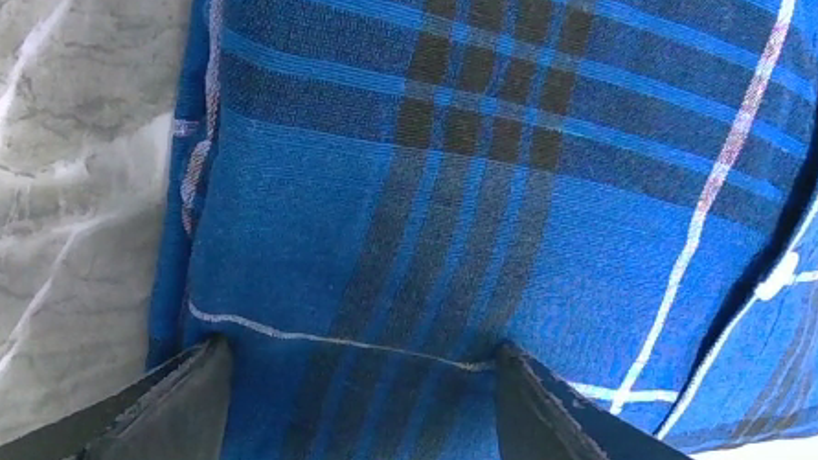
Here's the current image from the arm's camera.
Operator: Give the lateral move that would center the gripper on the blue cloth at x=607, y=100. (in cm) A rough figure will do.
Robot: 5 cm to the right.
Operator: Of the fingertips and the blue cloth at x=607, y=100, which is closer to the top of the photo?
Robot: The blue cloth at x=607, y=100.
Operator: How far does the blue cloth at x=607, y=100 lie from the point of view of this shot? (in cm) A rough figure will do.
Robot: About 14 cm.
